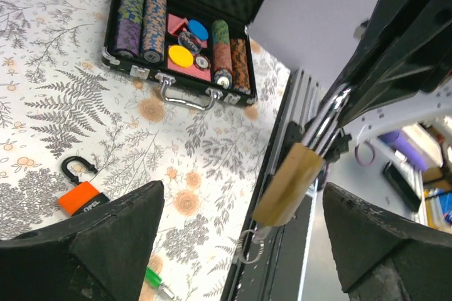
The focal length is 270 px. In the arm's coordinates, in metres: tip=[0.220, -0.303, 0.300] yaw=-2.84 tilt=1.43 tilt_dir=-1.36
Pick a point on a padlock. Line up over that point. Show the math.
Padlock: pixel (83, 199)
Where the gripper would land: (128, 258)
Error right in the image ≈ -0.073 m
Error up in the image ≈ 0.061 m
Image right, in the arm's axes = (cos(yaw), sin(yaw)) = (cos(-2.84), sin(-2.84)) = (-0.955, -0.297)
Image up, in the arm's axes = (-sin(yaw), cos(yaw)) = (0.297, -0.955)
Move = error right * image right + error up * image up = -0.073 * (-0.955, -0.297) + 0.061 * (0.297, -0.955) = (0.088, -0.037) m
Target = tip + move = (0.220, -0.303) + (0.088, -0.037) = (0.308, -0.340) m
Length of the move = sqrt(0.088^2 + (-0.037)^2) = 0.095 m
Lined up to begin with (within 0.02 m)? 0.095 >= 0.02, so no
